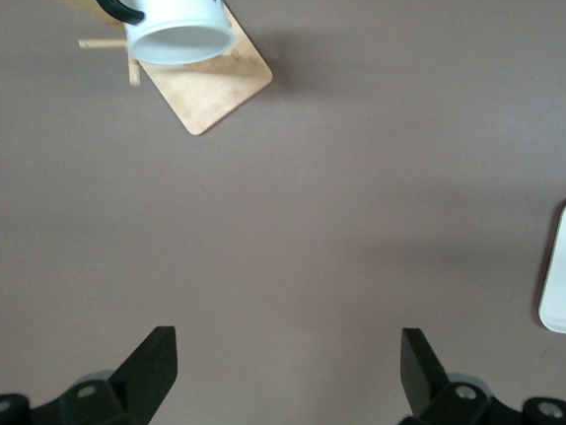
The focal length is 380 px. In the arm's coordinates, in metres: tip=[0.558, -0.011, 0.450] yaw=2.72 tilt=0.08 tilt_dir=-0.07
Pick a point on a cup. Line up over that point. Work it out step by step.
Cup: pixel (170, 7)
Where the gripper would land: (327, 210)
Gap right in the picture: about -0.112 m
Gap up in the picture: about 0.206 m
Picture right, in the arm's axes = (cos(yaw), sin(yaw)) = (cos(2.72), sin(2.72)) = (-0.912, 0.409)
Picture up, in the arm's axes = (-sin(yaw), cos(yaw)) = (-0.409, -0.912)
Move = gap right * picture right + gap up * picture up = -0.112 * (-0.912, 0.409) + 0.206 * (-0.409, -0.912) = (0.018, -0.234) m
New position = tip + move = (0.558, -0.011) + (0.018, -0.234) = (0.576, -0.245) m
Distance to move = sqrt(0.018^2 + (-0.234)^2) = 0.235 m
Lined up before moving (within 0.02 m)? 0.235 >= 0.02, so no
